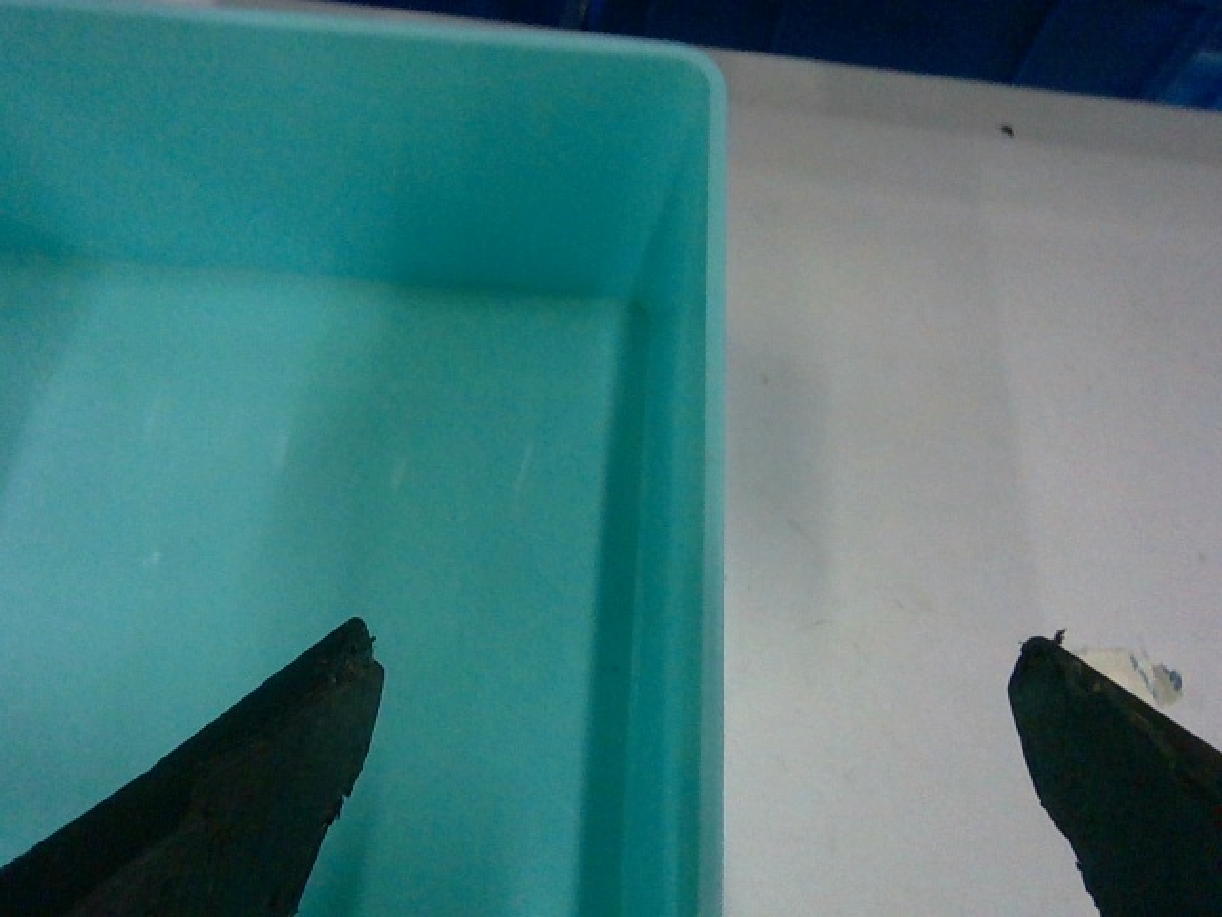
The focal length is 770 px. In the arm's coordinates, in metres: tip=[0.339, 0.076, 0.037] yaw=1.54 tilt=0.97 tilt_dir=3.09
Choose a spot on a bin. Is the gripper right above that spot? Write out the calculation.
Bin: at (327, 440)
Going straight down, the gripper lands at: (669, 694)
Offset right in the image ≈ -0.106 m
Offset up in the image ≈ 0.095 m
Image right, in the arm's axes = (cos(yaw), sin(yaw)) = (cos(1.54), sin(1.54)) = (0.031, 1.000)
Image up, in the arm's axes = (-sin(yaw), cos(yaw)) = (-1.000, 0.031)
Move = offset right * image right + offset up * image up = -0.106 * (0.031, 1.000) + 0.095 * (-1.000, 0.031) = (-0.098, -0.103) m
New position = tip + move = (0.339, 0.076) + (-0.098, -0.103) = (0.241, -0.027) m
Length of the move = sqrt((-0.098)^2 + (-0.103)^2) = 0.142 m
Lined up (within 0.02 m)? 0.142 >= 0.02, so no
